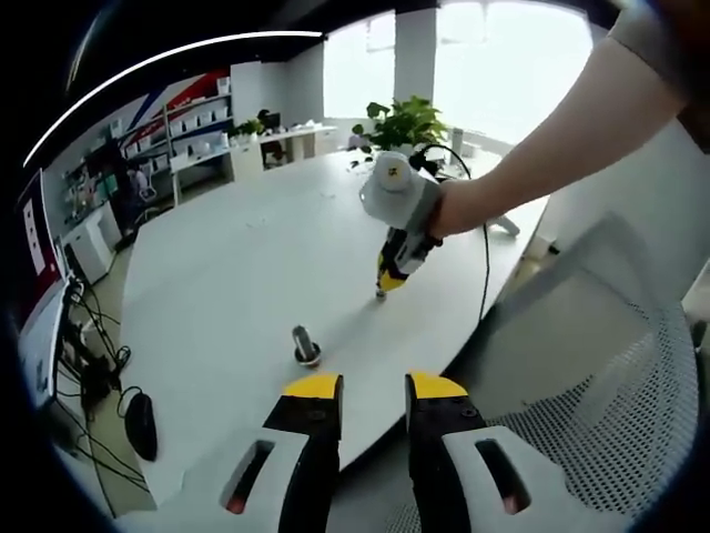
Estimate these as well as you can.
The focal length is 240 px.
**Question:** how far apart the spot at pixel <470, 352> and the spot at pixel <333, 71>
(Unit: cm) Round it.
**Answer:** 466 centimeters

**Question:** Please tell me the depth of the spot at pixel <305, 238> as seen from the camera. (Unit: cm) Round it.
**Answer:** 54 centimeters

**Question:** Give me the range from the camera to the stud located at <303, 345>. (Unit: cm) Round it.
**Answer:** 27 centimeters

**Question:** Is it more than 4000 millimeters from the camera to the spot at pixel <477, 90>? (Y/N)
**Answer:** N

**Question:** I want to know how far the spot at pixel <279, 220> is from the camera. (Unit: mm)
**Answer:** 612 millimeters

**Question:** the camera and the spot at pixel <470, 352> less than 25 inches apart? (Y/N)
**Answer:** Y

